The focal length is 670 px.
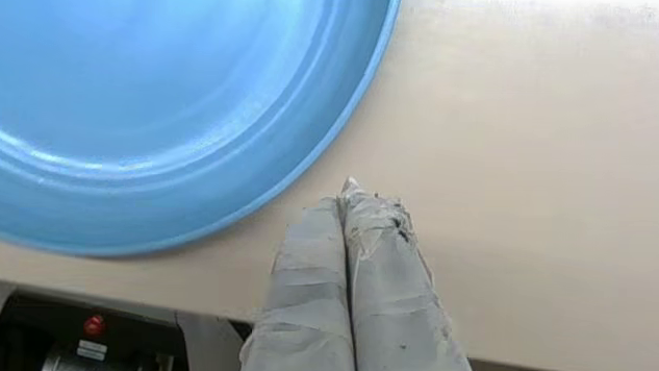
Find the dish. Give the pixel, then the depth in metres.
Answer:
(77, 51), 0.235 metres

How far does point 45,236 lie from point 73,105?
4.8cm

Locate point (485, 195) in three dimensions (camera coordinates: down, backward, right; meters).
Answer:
(0.004, -0.248, 0.056)

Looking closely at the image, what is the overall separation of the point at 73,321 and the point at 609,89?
2.890 ft

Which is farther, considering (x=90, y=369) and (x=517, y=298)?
(x=90, y=369)

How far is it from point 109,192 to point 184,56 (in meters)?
0.053

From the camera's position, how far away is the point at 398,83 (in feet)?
0.791

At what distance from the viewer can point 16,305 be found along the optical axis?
94.3 centimetres

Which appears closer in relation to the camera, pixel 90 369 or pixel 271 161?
pixel 271 161

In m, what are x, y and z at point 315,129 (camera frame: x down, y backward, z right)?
(-0.017, -0.219, -0.005)

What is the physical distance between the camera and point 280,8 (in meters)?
0.231

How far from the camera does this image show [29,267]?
24.7 cm

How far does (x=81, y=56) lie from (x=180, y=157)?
0.161 feet

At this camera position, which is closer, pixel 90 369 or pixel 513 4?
pixel 513 4

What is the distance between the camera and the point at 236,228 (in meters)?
0.247

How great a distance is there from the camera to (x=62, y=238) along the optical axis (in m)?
0.221

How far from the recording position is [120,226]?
22.4 centimetres

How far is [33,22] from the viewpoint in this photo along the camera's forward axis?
0.765ft
